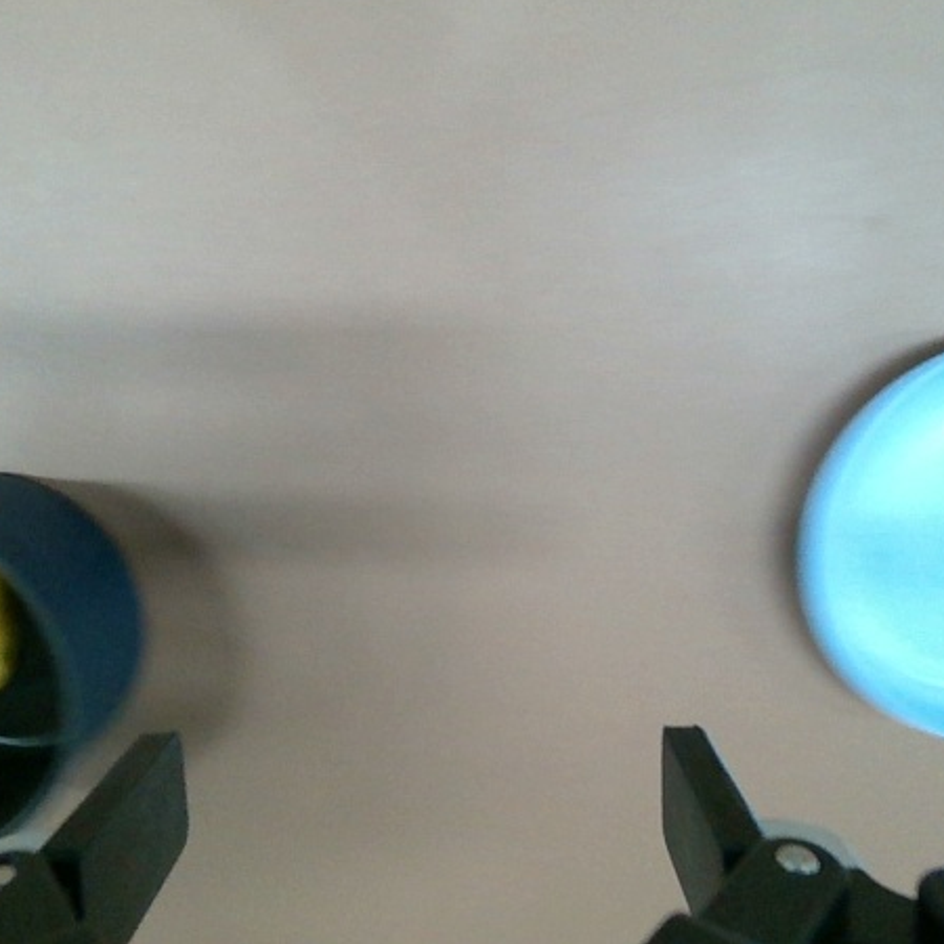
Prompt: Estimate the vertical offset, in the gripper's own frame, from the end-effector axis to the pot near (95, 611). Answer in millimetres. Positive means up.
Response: -43

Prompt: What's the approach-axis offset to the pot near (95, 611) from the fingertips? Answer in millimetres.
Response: 213

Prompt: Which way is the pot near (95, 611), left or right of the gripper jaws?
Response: left

